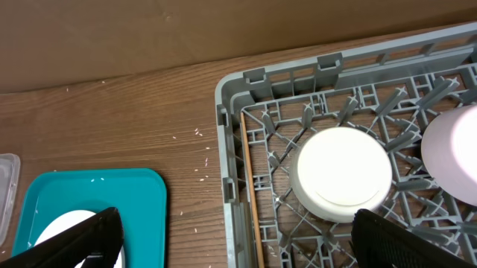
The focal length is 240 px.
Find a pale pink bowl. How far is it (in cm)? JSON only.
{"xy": [454, 152], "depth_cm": 24.7}
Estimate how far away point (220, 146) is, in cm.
30.2
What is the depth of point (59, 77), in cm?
50.6
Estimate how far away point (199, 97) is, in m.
0.446
